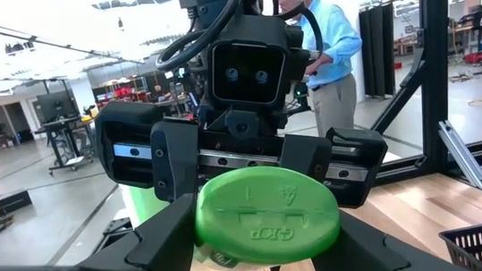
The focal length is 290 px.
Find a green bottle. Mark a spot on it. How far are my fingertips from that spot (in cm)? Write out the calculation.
Where the fingertips would meet: at (250, 214), depth ≈ 11.0 cm
Green bottle: at (268, 210), depth ≈ 7.8 cm
Ahead = object depth - fingertip depth = 7.8 - 11.0 = -3.2 cm
Right of the fingertips ≈ 0.2 cm
Down from the fingertips ≈ -0.6 cm
Total distance = sqrt(ahead^2 + right^2 + down^2) = sqrt((-3.2)^2 + 0.2^2 + (-0.6)^2) = 3.3 cm
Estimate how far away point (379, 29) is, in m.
4.369
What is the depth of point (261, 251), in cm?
7.2
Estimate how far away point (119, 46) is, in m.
4.731
